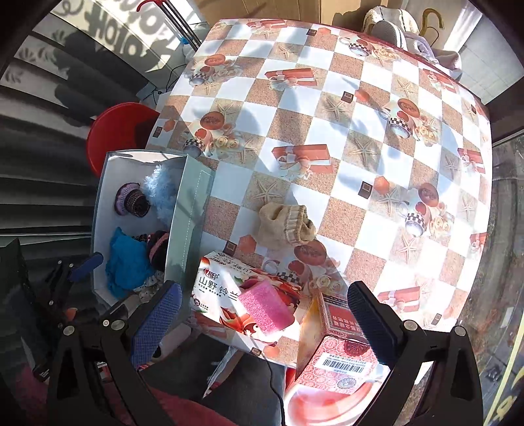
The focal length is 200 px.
how far is the pink sponge from the camera along each axis (x right, y up, z backward)? give three numbers in inches. Answer: (-0.1, -3.8, -9.4)
